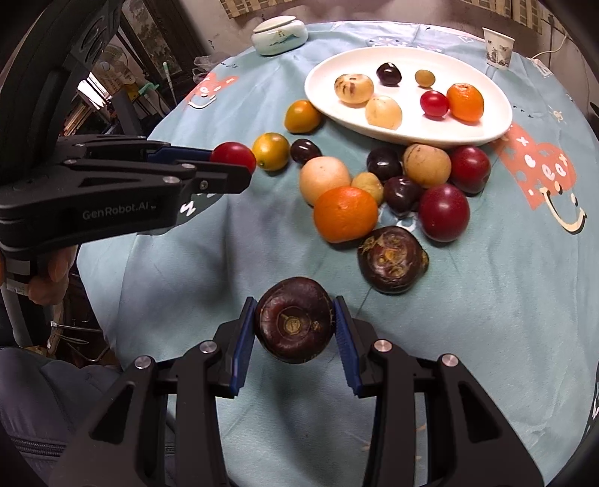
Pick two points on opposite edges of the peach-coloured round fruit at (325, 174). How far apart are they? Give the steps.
Real size ≈ 4.1 cm
Edges: (299, 189), (344, 164)
Size in pixels = sqrt((344 - 299)^2 + (189 - 164)^2) = 51 px
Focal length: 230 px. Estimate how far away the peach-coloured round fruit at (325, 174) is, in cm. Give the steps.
Depth = focal length * real size / size in pixels = 230 * 4.1 / 51 = 18.5 cm
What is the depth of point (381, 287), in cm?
13.4
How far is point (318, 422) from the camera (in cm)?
11.8
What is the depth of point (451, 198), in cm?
12.3
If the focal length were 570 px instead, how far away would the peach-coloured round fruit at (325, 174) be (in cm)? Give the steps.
Depth = focal length * real size / size in pixels = 570 * 4.1 / 51 = 45.8 cm
